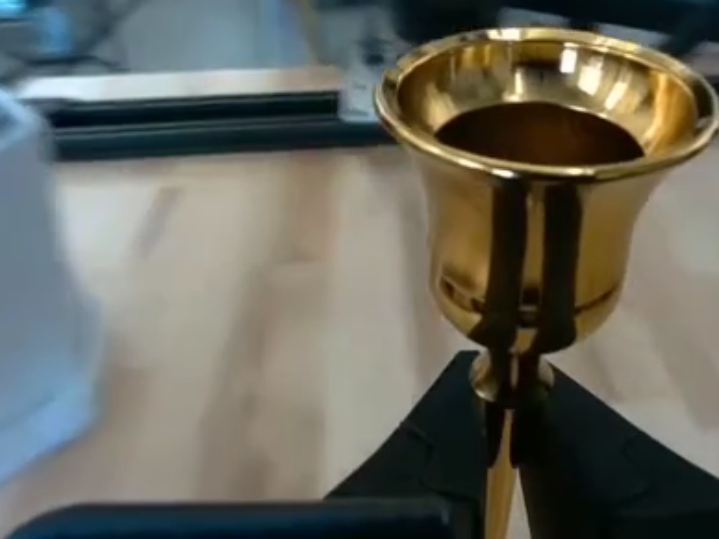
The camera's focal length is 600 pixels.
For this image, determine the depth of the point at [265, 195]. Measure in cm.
45.4
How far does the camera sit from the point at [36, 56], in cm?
298.5
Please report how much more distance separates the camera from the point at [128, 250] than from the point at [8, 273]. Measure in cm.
16.2
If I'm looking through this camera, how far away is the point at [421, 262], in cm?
37.9
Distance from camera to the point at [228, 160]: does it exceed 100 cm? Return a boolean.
false
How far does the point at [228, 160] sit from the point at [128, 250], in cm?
12.4
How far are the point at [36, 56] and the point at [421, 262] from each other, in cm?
316.4
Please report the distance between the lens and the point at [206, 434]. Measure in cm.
29.4
